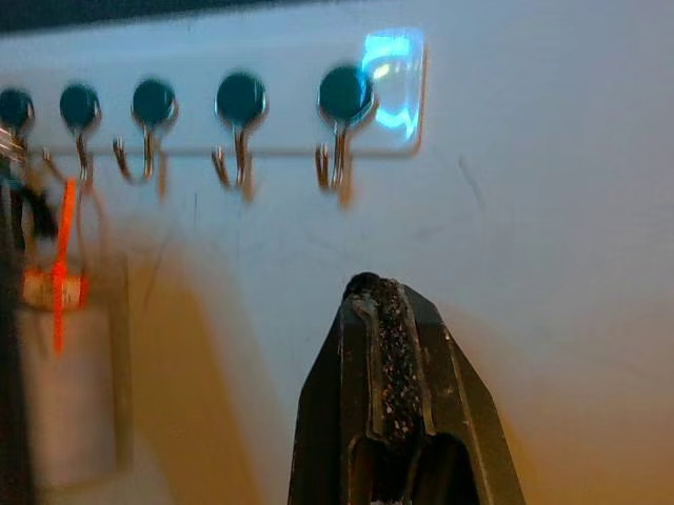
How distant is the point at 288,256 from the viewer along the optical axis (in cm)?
15.2

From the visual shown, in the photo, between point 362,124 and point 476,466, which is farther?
point 362,124

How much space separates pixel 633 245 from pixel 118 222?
0.600 ft

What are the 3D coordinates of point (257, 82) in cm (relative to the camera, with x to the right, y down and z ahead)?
(-2.8, -5.9, 15.2)

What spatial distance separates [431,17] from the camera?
0.138 m

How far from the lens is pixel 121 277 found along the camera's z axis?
17.6 centimetres

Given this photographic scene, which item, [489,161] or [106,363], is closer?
[489,161]

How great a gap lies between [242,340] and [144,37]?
0.123 metres

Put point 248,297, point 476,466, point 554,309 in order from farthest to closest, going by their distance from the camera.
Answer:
point 248,297
point 554,309
point 476,466

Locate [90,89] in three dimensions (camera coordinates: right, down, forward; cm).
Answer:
(-10.0, -6.4, 17.2)

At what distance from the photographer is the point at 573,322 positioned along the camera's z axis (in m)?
0.125

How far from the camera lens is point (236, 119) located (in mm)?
155

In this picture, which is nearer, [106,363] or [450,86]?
[450,86]

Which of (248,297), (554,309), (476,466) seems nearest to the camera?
(476,466)

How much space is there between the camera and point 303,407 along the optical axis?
0.069 metres

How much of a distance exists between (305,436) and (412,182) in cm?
9.5

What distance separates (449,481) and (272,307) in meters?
0.098

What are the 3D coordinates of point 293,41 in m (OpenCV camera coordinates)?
(-0.015, -0.072, 0.149)

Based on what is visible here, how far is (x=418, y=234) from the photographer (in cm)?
14.0

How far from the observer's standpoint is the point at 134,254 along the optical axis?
0.174 metres

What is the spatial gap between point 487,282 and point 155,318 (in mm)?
127

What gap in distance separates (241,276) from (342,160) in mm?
56

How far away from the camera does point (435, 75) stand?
0.451ft
